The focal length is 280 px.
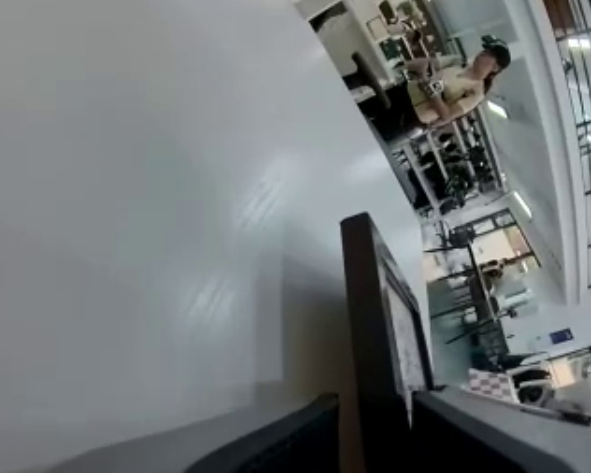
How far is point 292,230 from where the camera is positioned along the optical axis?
153mm

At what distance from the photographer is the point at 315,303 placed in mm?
145

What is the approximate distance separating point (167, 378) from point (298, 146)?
0.16 m

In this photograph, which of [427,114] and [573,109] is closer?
[427,114]

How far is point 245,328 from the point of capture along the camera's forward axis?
10.6 centimetres

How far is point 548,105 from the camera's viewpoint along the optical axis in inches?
95.18

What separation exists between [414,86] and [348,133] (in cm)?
165.5

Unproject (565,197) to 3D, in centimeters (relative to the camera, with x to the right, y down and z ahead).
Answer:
(378.1, -65.6, 282.5)

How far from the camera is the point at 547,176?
2944mm

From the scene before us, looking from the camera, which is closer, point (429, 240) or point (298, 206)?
point (298, 206)

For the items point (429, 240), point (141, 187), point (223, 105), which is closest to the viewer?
point (141, 187)

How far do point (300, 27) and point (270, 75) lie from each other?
0.524 feet

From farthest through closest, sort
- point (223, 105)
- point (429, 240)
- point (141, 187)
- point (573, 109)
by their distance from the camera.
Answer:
point (429, 240) > point (573, 109) > point (223, 105) > point (141, 187)

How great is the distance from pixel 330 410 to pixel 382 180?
0.31m

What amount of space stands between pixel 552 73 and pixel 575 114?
2.343 ft

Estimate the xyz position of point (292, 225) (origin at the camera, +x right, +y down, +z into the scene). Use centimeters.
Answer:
(-0.2, -0.6, 15.5)

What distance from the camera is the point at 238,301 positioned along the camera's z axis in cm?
10.8

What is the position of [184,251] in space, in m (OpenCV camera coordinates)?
(-0.038, 0.005, 0.098)

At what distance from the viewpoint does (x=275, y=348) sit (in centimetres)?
11.3

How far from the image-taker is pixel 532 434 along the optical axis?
47 millimetres

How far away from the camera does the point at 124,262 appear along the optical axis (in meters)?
0.08

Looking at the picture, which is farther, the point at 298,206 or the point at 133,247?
the point at 298,206

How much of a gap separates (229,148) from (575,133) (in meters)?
4.38
